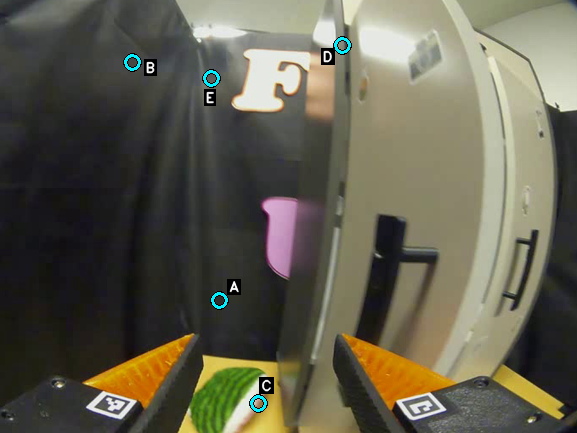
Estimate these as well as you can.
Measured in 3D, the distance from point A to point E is thirty-seven inches.
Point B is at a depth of seventeen inches.
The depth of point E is thirty-four inches.
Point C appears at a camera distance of nineteen inches.
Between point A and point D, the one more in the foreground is point D.
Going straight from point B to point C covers thirty-six inches.
